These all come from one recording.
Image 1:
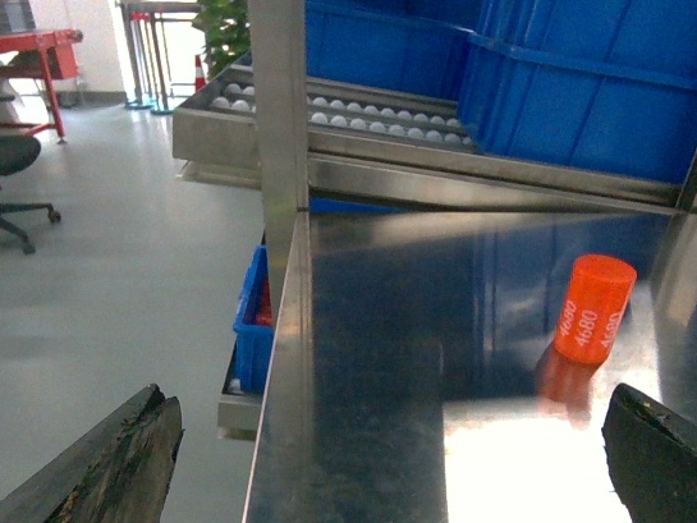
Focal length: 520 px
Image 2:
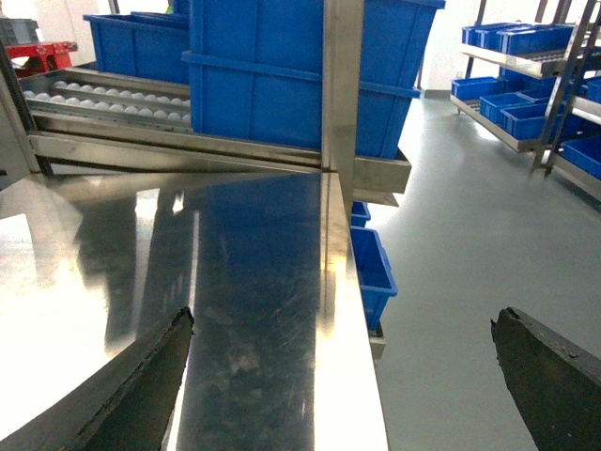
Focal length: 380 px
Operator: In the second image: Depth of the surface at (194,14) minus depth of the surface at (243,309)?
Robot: 27.3 centimeters.
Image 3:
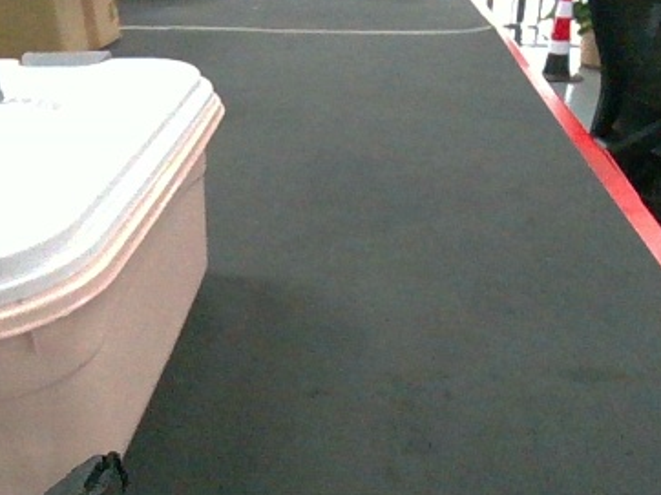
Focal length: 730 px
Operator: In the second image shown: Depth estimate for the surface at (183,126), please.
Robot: 93.0 centimeters.
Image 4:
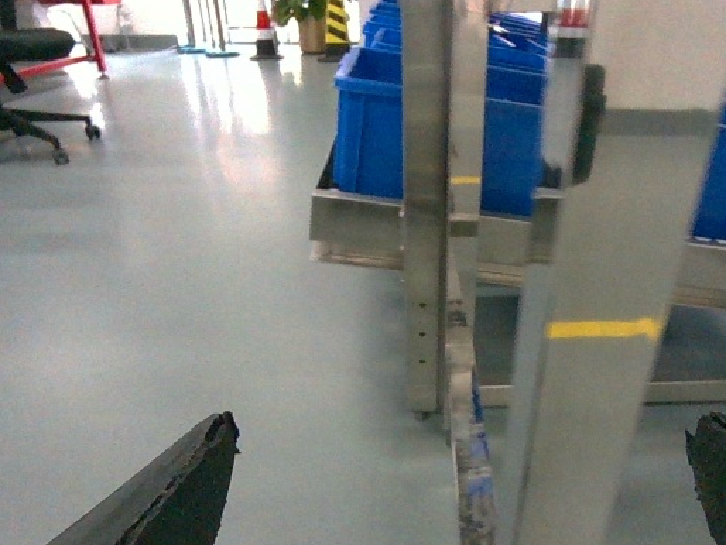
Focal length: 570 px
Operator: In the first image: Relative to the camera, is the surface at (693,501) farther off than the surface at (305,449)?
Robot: No.
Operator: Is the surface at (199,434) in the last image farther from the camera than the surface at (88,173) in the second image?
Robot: No.
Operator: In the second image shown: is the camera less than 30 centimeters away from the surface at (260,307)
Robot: No.
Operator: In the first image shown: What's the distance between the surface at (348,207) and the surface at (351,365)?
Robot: 39.4 centimeters.
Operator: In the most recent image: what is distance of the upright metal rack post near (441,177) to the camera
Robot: 71.2 centimeters.
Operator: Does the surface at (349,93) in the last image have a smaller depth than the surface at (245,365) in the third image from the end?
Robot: No.
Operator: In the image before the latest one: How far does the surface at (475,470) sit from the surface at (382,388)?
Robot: 9.0 centimeters.
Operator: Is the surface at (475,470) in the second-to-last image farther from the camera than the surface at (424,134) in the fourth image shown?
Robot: No.
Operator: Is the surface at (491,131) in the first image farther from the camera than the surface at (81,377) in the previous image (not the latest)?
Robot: Yes.
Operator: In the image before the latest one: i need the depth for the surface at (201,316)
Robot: 55.0 centimeters.
